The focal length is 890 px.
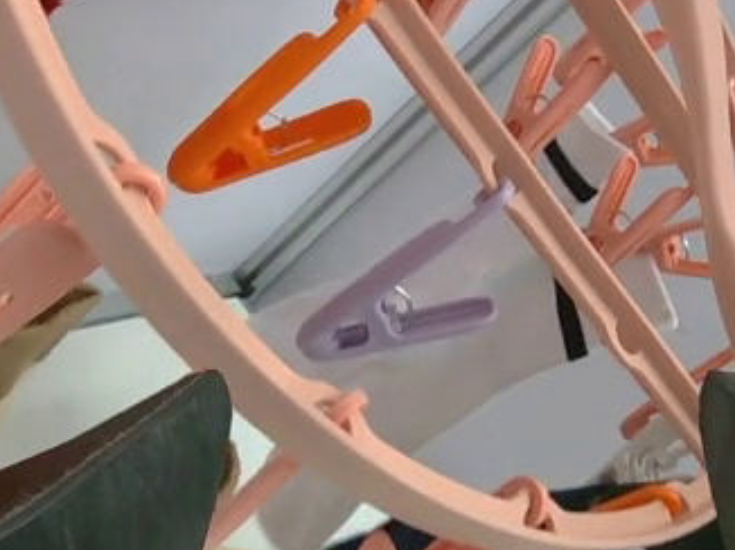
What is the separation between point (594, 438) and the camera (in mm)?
747

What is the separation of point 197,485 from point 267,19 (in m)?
0.46

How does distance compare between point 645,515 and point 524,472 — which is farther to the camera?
point 524,472

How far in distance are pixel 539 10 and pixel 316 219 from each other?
0.28 m

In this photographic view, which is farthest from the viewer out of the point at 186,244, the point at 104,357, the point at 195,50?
the point at 186,244

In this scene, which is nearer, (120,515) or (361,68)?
(120,515)

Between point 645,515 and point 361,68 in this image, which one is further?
point 361,68

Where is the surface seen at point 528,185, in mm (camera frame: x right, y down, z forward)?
(42, -23, 225)

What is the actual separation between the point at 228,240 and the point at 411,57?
61.2 cm

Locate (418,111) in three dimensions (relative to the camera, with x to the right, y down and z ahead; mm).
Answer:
(47, -147, 799)

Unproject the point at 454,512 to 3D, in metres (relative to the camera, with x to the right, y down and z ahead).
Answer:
(0.019, 0.052, 0.192)

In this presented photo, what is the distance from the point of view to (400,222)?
0.83 meters

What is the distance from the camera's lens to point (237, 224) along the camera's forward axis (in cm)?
79.5

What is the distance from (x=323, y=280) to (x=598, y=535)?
66.2 cm

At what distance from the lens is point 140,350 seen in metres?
0.71

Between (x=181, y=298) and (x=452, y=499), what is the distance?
0.07m

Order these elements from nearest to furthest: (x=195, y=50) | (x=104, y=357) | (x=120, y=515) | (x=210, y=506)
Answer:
(x=120, y=515) < (x=210, y=506) < (x=195, y=50) < (x=104, y=357)

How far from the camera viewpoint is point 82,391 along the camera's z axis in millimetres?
639

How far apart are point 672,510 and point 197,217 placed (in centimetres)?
53.6

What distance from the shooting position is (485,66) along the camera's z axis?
2.489 ft

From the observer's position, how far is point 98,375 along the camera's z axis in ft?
2.17

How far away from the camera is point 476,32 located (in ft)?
2.46

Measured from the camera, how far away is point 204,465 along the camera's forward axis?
5.62 inches
